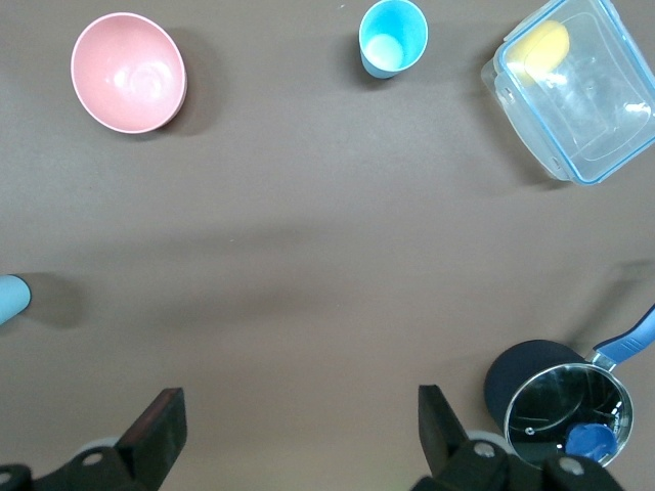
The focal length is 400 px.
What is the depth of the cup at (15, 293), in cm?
56.4
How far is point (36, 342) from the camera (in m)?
0.586
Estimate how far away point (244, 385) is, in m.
0.600
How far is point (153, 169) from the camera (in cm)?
53.9
